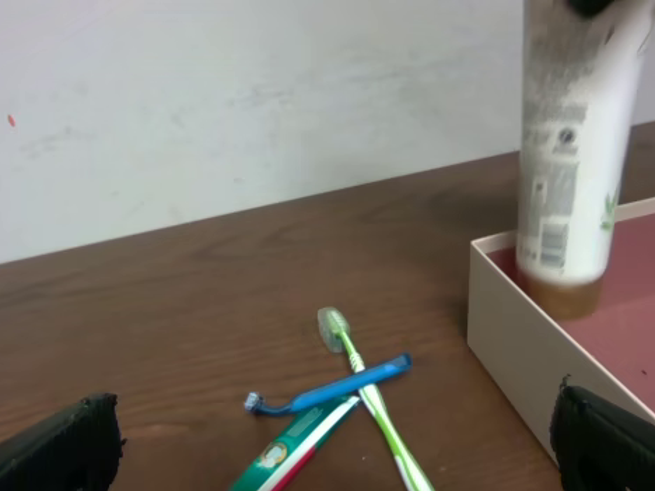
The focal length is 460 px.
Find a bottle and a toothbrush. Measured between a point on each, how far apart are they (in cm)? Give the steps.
Bottle: pixel (585, 35), depth: about 20.0 cm
Toothbrush: pixel (393, 368), depth: about 31.6 cm
Difference in the image plane: about 19.0 cm
Depth difference = 31.6 - 20.0 = 11.6 cm
Distance = sqrt(difference in the image plane^2 + depth difference^2) = sqrt(19.0^2 + 11.6^2) = 22.3 cm
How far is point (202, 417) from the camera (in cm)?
32.5
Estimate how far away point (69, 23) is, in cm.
48.3
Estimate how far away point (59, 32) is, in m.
0.485
